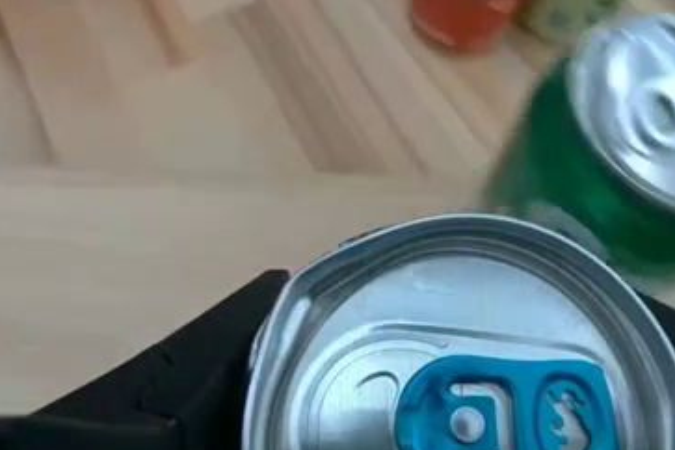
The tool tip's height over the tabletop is 17.1 cm.
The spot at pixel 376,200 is 4.6 cm above the tabletop.
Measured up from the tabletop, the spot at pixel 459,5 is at 4.1 cm.
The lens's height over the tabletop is 27.6 cm.
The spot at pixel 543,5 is 2.9 cm above the tabletop.
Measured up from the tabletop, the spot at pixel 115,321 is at 4.5 cm.
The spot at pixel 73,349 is 4.5 cm above the tabletop.
